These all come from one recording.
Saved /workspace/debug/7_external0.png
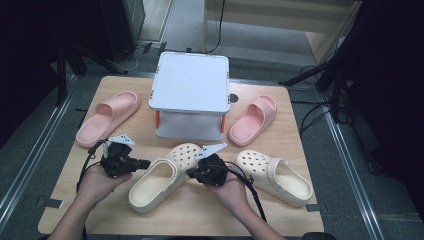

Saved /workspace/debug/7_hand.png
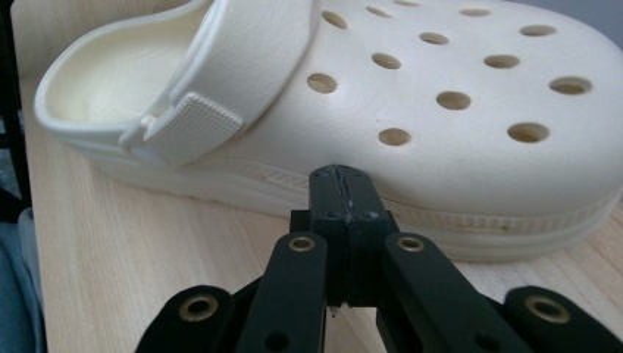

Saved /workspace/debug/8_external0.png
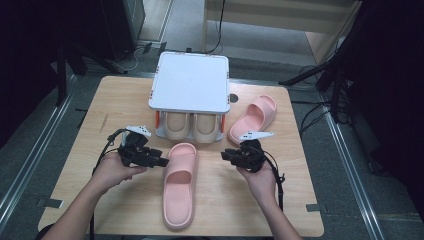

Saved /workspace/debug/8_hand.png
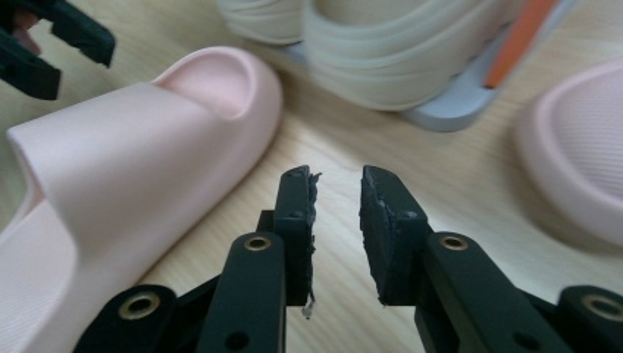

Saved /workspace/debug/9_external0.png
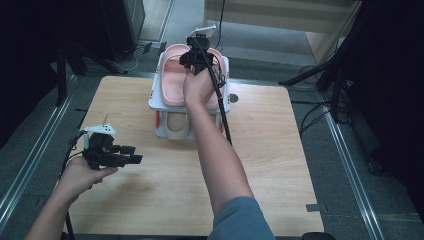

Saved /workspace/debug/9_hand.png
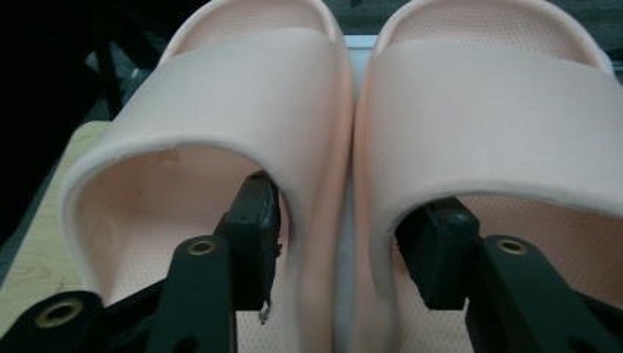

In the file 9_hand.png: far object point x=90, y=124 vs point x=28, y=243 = point x=90, y=124
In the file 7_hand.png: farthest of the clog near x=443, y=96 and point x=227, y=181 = point x=227, y=181
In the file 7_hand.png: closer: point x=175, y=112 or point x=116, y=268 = point x=175, y=112
